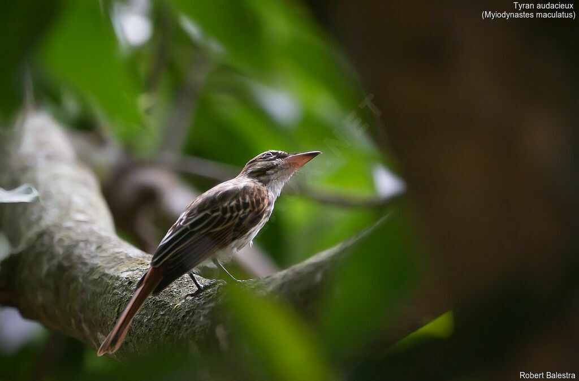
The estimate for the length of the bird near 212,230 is 7.5 inches.
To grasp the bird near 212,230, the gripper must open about 2.2 inches.
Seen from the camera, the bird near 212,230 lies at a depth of 22.6 inches.
